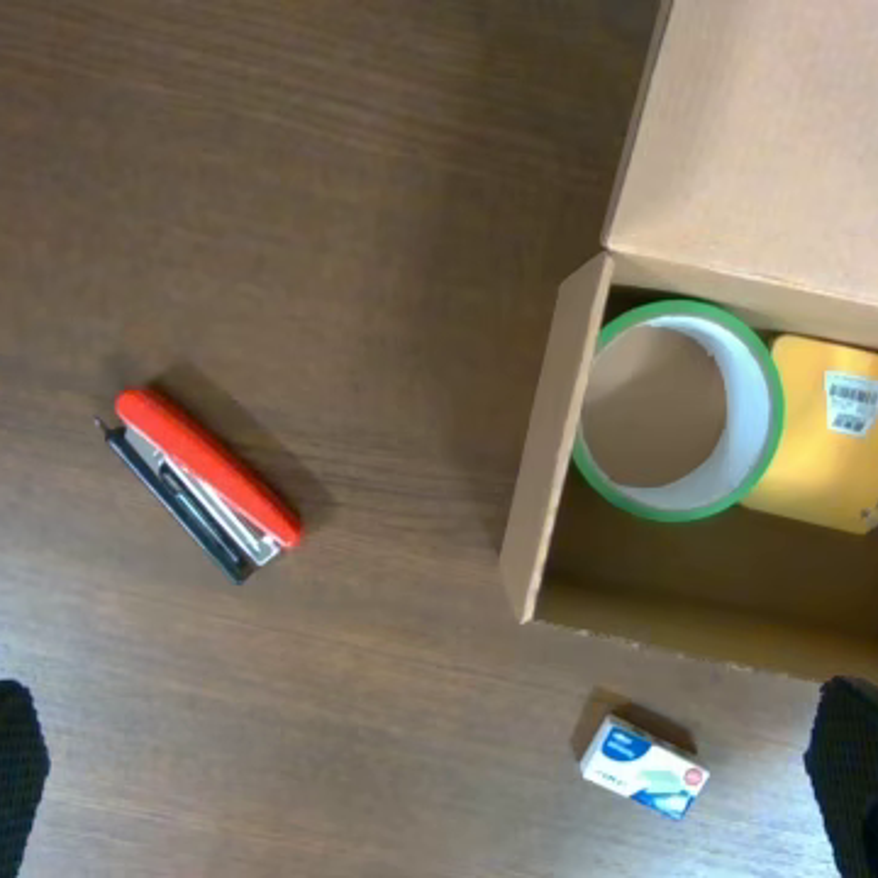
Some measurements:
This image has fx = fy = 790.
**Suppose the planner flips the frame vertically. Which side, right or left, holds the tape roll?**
right

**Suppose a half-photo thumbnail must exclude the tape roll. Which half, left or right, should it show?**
left

